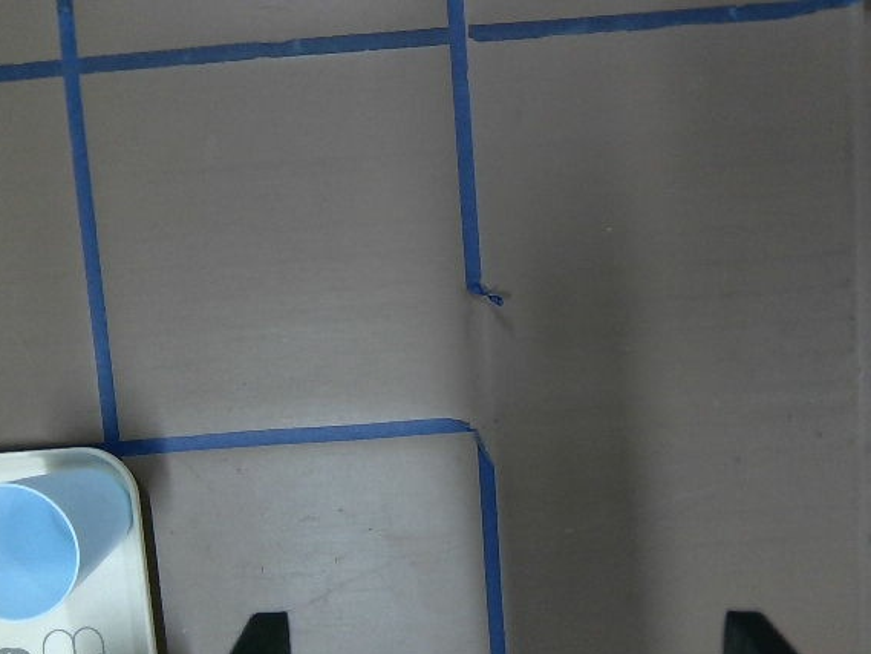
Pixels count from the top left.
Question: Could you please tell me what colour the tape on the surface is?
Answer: Blue

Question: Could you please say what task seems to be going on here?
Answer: The gripper may be about to handle the cup lying on the tray, though it isn't holding anything yet.

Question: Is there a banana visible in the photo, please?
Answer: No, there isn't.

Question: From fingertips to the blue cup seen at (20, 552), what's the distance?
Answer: 398 millimetres

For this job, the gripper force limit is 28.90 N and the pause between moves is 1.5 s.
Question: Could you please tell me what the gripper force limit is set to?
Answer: The gripper force limit is set to 28.90 N.

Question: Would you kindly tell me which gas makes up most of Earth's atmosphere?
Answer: Nitrogen

